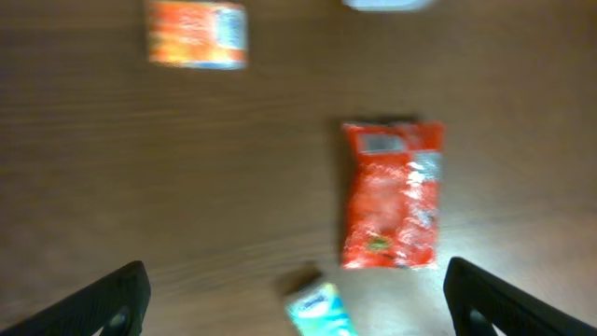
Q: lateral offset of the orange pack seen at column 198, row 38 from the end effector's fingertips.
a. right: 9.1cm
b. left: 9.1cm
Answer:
b
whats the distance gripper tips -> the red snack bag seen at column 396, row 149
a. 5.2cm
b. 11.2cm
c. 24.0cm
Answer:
c
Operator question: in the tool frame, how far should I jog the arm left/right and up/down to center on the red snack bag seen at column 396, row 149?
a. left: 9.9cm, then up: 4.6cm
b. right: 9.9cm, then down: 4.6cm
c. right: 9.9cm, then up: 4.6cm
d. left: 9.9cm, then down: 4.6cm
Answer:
b
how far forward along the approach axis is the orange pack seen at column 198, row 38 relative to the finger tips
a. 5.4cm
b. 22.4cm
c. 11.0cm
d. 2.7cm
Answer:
b
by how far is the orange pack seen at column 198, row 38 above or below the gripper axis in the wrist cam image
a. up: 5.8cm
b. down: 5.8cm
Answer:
a
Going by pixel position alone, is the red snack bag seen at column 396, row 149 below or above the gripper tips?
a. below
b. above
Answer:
b
